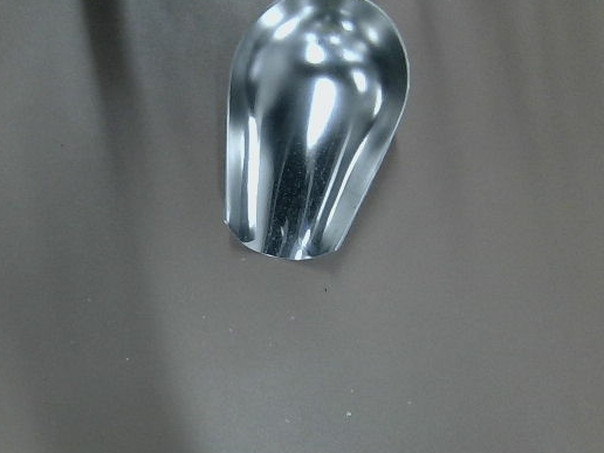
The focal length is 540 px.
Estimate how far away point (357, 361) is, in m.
0.34
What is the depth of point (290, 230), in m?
0.32
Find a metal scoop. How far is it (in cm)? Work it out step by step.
Pixel: (318, 86)
Opposite edges: (228, 122), (394, 129)
Apparent size = sqrt((394 - 228)^2 + (129 - 122)^2) = 166 px
True size: about 9.3 cm
Depth = focal length * true size / apparent size = 540 * 9.3 / 166 = 30.3 cm
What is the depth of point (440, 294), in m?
0.34
